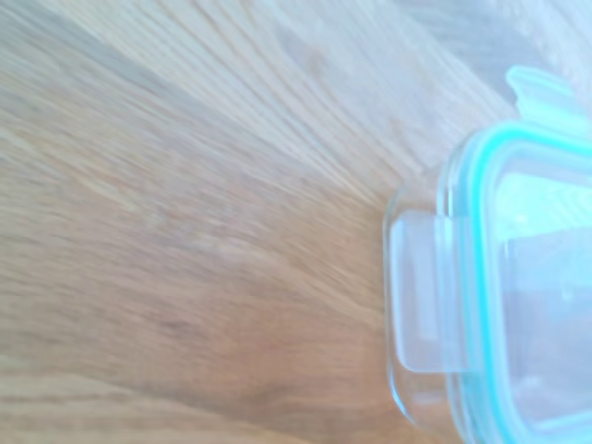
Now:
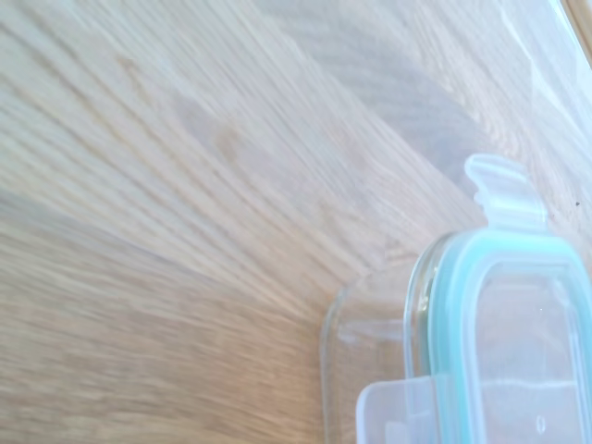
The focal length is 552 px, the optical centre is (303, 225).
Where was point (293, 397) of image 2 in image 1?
[360, 260]
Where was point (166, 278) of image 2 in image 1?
[266, 155]
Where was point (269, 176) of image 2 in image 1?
[347, 91]
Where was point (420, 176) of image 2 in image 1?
[488, 106]
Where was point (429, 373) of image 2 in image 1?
[453, 216]
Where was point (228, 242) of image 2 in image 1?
[312, 137]
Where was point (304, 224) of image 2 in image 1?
[375, 132]
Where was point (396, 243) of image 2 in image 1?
hidden
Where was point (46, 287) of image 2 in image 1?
[187, 146]
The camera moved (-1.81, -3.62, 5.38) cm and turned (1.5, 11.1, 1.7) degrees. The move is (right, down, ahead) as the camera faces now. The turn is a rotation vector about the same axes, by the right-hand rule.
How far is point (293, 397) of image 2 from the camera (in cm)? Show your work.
In image 1: (360, 260)
Lens distortion: small
With the camera's turn undone = (360, 260) rotated by (-1.5, -11.1, -1.7) degrees = (254, 274)
Shift in y = 274 - 397 = -123 px
Pixels from centre = 274 - 225 = 49 px
Depth = (focal length × move down - pixels from centre × move ahead) / shift = (552 × (-3.62) - 49 × 5.38) / (-123) = (-1998.24 - 263.62) / (-123) = -2261.86 / (-123) = 18.4 cm
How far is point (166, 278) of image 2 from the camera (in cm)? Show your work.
In image 1: (266, 155)
Lens distortion: small
With the camera's turn undone = (266, 155) rotated by (-1.5, -11.1, -1.7) degrees = (154, 170)
Shift in y = 170 - 278 = -108 px
Pixels from centre = 170 - 225 = -55 px
Depth = (focal length × move down - pixels from centre × move ahead) / shift = (552 × (-3.62) - (-55) × 5.38) / (-108) = (-1998.24 - (-295.9)) / (-108) = -1702.34 / (-108) = 15.8 cm
